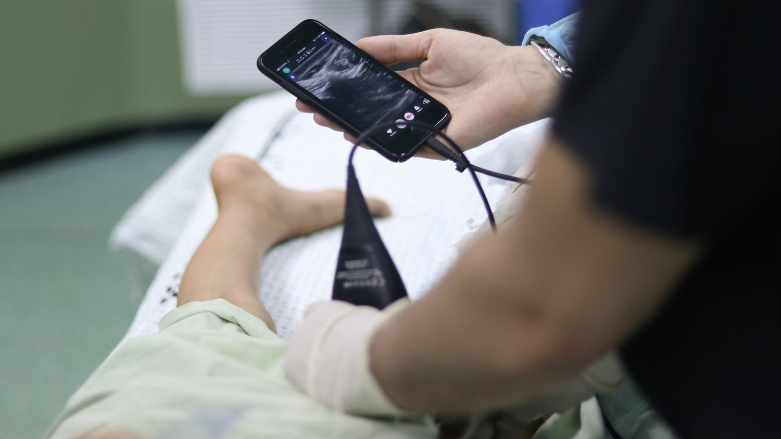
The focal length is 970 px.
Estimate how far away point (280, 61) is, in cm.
69.8
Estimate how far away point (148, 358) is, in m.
0.552
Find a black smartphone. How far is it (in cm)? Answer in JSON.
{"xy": [351, 88], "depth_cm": 68.1}
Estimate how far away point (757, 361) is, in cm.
43.6
